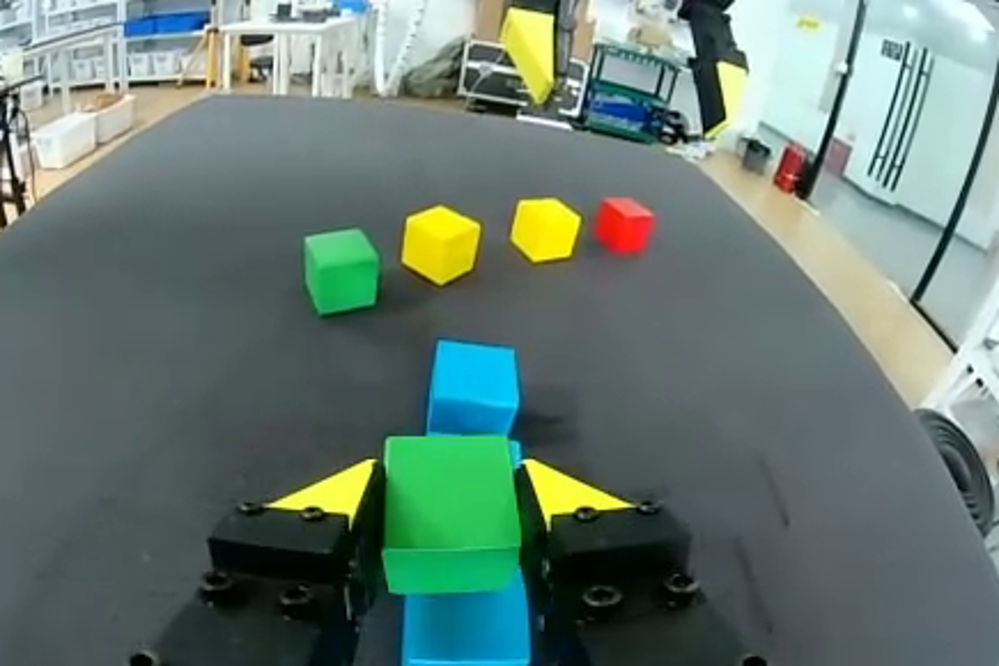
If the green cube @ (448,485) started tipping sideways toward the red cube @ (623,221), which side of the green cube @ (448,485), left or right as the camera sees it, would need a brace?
right
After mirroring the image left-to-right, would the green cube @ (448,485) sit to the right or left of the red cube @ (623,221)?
right
